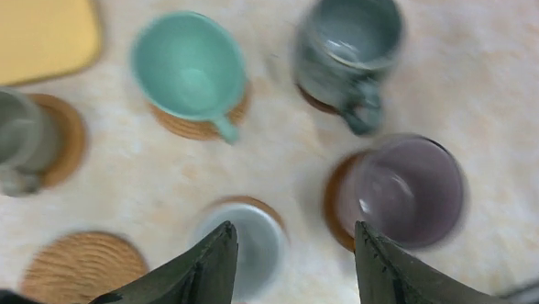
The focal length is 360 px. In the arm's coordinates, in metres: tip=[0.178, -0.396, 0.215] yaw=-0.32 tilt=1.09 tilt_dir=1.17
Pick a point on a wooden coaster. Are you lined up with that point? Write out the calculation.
Wooden coaster: pixel (82, 266)
Where the gripper would land if lowered straight down: (274, 243)
Offset right in the picture ≈ -0.162 m
Offset up in the picture ≈ -0.018 m
Picture right, in the arm's axes = (cos(yaw), sin(yaw)) = (cos(-0.32), sin(-0.32)) = (0.949, -0.315)
Picture up, in the arm's axes = (-sin(yaw), cos(yaw)) = (0.315, 0.949)
Move = offset right * picture right + offset up * picture up = -0.162 * (0.949, -0.315) + (-0.018) * (0.315, 0.949) = (-0.159, 0.034) m
Goal = tip + move = (0.178, -0.396) + (-0.159, 0.034) = (0.019, -0.362) m
Distance to move = sqrt((-0.159)^2 + 0.034^2) = 0.163 m
Lined up (within 0.02 m)? 0.163 >= 0.02, so no
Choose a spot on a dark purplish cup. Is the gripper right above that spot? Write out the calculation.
Dark purplish cup: pixel (404, 186)
Where the gripper would land if lowered straight down: (274, 243)
Offset right in the picture ≈ 0.132 m
Offset up in the picture ≈ 0.059 m
Picture right, in the arm's axes = (cos(yaw), sin(yaw)) = (cos(-0.32), sin(-0.32)) = (0.949, -0.315)
Picture up, in the arm's axes = (-sin(yaw), cos(yaw)) = (0.315, 0.949)
Move = offset right * picture right + offset up * picture up = 0.132 * (0.949, -0.315) + 0.059 * (0.315, 0.949) = (0.144, 0.014) m
Goal = tip + move = (0.178, -0.396) + (0.144, 0.014) = (0.322, -0.382) m
Distance to move = sqrt(0.144^2 + 0.014^2) = 0.145 m
Lined up (within 0.02 m)? 0.145 >= 0.02, so no
